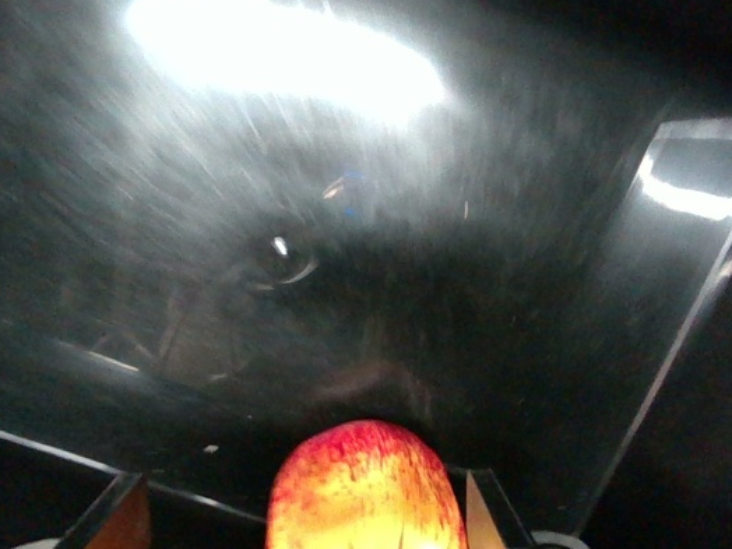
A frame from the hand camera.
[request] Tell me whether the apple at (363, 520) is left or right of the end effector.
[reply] right
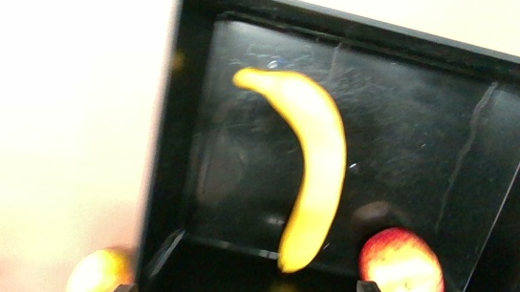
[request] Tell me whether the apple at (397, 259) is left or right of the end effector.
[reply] right
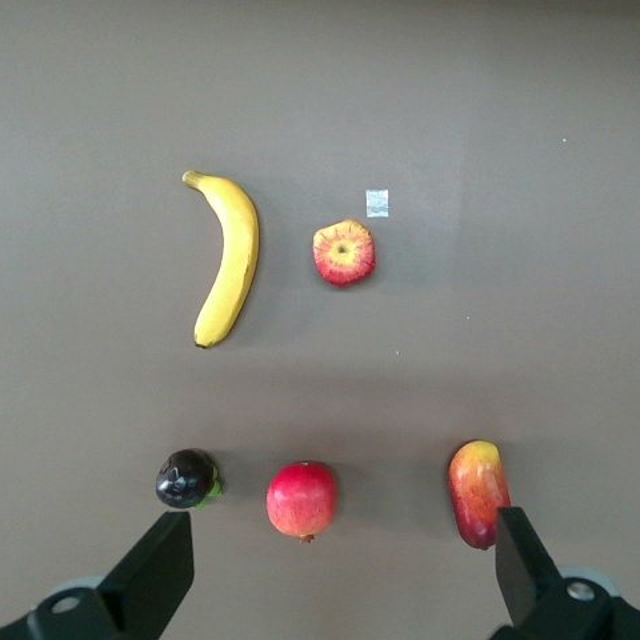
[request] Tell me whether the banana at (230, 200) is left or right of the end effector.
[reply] left
